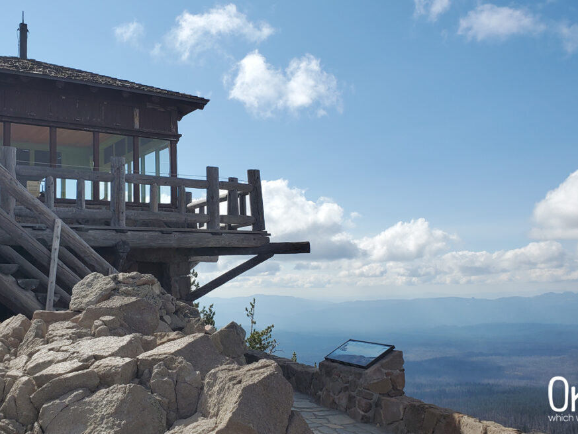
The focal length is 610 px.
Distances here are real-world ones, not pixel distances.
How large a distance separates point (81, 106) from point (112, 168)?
413 centimetres

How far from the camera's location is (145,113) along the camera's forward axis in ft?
50.8

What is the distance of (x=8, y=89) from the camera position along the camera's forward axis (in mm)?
13852

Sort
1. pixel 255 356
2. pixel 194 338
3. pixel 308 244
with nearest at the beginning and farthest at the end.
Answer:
pixel 194 338 → pixel 255 356 → pixel 308 244

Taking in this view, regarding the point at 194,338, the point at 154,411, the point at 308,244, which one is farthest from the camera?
the point at 308,244

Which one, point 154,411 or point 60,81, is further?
point 60,81

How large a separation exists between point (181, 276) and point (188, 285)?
295mm

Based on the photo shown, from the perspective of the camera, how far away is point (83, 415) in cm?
479

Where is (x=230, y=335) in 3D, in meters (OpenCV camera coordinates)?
(-0.75, 1.52, 7.81)

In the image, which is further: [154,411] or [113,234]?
[113,234]

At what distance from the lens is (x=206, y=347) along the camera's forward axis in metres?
5.66

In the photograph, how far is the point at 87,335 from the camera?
6.23m

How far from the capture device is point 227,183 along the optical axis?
508 inches

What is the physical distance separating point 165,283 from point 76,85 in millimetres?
5212

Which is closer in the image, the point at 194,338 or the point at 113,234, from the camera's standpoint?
the point at 194,338

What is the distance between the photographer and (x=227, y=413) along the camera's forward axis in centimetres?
458

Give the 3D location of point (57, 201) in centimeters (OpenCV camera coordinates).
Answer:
(-528, -35, 1380)

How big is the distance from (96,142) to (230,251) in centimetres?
439

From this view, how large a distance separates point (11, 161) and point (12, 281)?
2153 mm

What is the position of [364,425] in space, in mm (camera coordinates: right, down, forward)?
(909, 2516, 7379)

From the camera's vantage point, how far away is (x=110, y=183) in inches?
448

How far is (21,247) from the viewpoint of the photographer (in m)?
11.4

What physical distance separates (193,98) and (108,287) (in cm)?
956
